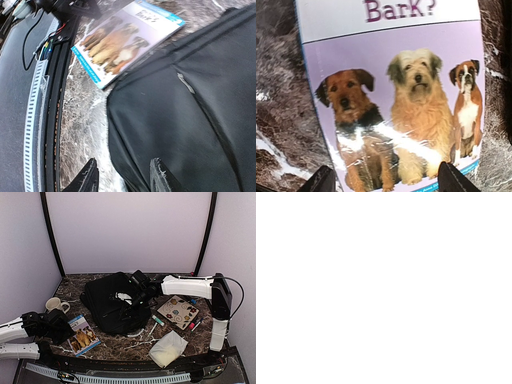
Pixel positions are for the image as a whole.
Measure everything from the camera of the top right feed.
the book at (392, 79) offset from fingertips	Right: 0.5 cm, up: 2.6 cm, forward: 6.4 cm
